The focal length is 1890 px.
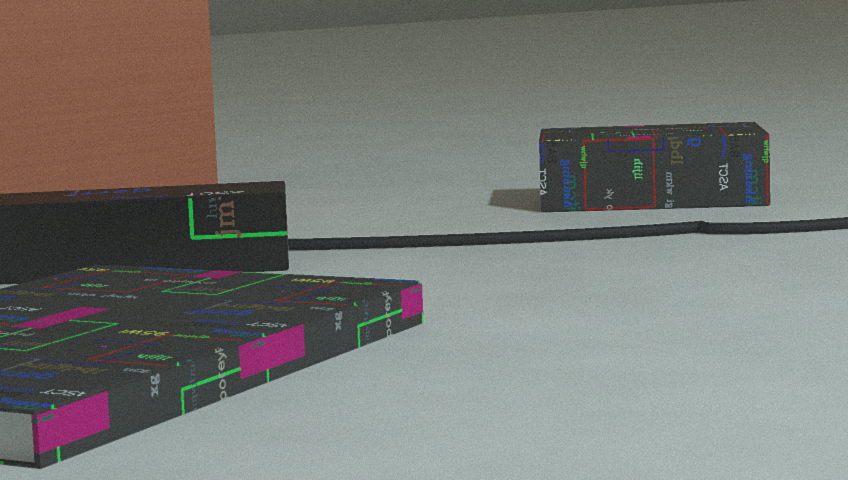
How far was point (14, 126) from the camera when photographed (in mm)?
1008

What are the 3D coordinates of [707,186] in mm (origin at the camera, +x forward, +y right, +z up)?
(998, 149, 28)

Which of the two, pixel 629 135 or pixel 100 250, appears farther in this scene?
pixel 629 135

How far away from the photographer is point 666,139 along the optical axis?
996 mm

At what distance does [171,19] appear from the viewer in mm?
1090

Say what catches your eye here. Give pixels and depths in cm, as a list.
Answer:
- book (167,346): 59.5 cm

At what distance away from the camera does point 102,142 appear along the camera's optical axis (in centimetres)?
105.5

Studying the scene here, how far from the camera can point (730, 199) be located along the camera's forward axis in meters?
0.998

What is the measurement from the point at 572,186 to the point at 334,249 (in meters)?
0.162

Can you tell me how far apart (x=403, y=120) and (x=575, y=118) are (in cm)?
15.5

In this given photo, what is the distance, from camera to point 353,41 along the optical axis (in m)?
3.631

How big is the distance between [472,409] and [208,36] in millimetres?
592

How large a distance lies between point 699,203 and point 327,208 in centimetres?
20.8

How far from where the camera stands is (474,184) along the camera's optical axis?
3.773 ft

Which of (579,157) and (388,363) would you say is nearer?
(388,363)

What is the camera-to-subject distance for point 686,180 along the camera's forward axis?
0.998 meters

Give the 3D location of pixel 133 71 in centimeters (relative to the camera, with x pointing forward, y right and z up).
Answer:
(107.0, -16.4, 9.5)

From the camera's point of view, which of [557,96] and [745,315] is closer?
[745,315]
